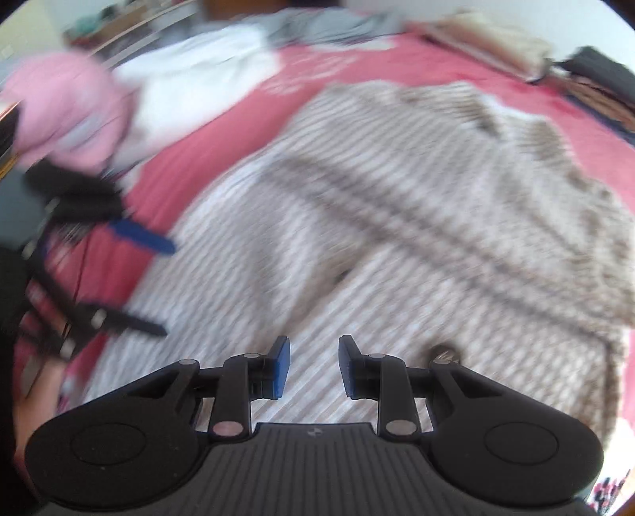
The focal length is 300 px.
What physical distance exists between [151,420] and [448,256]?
212 millimetres

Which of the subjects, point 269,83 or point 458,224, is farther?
point 269,83

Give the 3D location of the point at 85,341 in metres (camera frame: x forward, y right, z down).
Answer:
(0.121, -0.125, 0.037)

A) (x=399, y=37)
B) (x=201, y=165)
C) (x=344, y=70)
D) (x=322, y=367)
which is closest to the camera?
(x=322, y=367)

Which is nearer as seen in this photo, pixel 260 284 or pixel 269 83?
pixel 260 284

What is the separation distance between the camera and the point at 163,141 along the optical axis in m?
0.38

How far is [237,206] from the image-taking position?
292 millimetres

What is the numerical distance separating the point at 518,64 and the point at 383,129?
0.43m

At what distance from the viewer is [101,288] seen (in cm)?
27.5

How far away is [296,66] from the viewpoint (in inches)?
18.27

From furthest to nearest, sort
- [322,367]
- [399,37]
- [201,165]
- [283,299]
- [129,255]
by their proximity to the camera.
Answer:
[399,37]
[201,165]
[129,255]
[283,299]
[322,367]

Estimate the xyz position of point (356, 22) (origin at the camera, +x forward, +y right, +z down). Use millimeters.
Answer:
(530, 98, -615)

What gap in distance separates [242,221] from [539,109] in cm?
51.1

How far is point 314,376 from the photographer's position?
7.53 inches

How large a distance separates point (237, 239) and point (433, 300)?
180 mm

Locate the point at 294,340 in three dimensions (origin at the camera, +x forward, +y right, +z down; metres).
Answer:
(0.205, -0.016, 0.047)

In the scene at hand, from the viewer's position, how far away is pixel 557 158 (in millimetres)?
247

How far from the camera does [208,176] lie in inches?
12.96

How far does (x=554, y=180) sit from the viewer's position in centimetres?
21.7

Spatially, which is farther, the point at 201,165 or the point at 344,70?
the point at 344,70

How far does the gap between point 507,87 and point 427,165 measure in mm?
375

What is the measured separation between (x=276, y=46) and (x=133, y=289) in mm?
632

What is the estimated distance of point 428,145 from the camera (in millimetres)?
259
